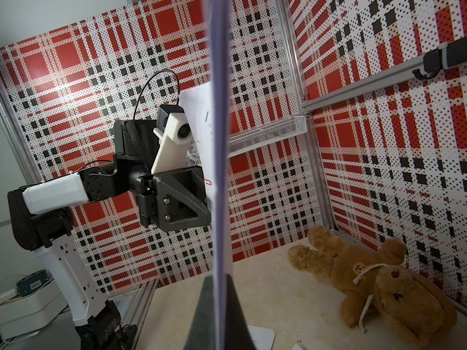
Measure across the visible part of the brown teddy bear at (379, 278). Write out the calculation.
True span ~ 19.0 cm
Endpoints: (340, 315), (404, 256)
Apparent span = sqrt((404 - 340)**2 + (315 - 256)**2) = 87 px
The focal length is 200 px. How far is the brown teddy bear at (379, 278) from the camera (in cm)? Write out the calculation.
Depth = focal length * true span / apparent span = 200 * 19.0 / 87 = 43.7 cm
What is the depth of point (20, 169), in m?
0.72
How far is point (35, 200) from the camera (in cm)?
40.9
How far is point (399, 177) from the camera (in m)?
0.48
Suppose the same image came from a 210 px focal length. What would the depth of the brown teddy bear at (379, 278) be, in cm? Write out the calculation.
Depth = focal length * true span / apparent span = 210 * 19.0 / 87 = 45.9 cm
